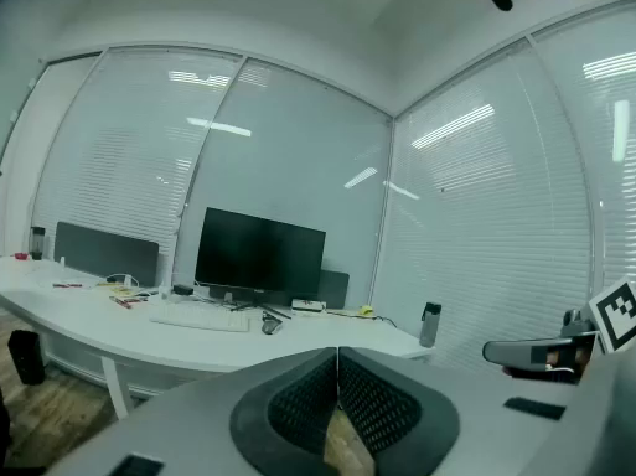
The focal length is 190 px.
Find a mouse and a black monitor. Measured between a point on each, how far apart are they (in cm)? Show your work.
Mouse: at (269, 326), depth ≈ 67.3 cm
Black monitor: at (262, 257), depth ≈ 87.3 cm
Gap across the image ≈ 28.9 cm
Depth gap = 87.3 − 67.3 = 20.0 cm
Distance = √(gap across the image² + depth gap²) = √(28.9² + 20.0²) = 35.1 cm
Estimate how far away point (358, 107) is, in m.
1.241
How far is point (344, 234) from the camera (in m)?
1.232
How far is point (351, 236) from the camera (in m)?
1.258
